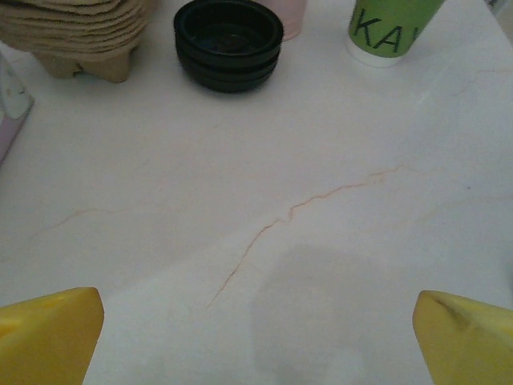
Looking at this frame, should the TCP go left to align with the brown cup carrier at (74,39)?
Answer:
Yes.
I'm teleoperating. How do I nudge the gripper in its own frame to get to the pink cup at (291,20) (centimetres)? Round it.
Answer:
Right by 3 centimetres; up by 9 centimetres; forward by 28 centimetres.
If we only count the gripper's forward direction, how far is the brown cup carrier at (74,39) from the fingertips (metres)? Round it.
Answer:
About 0.16 metres.
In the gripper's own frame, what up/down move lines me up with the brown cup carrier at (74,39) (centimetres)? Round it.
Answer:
Up by 7 centimetres.
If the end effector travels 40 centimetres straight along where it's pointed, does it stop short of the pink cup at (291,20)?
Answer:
No.
